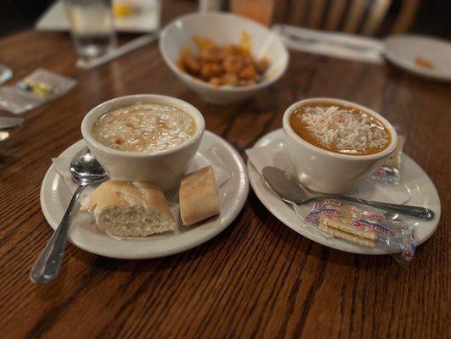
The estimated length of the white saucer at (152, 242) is 15.3 cm.
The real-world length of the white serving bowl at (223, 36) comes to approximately 16.7 cm.
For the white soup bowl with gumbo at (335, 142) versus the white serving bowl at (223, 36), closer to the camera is the white soup bowl with gumbo.
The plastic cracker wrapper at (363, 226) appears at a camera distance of 38.1 cm.
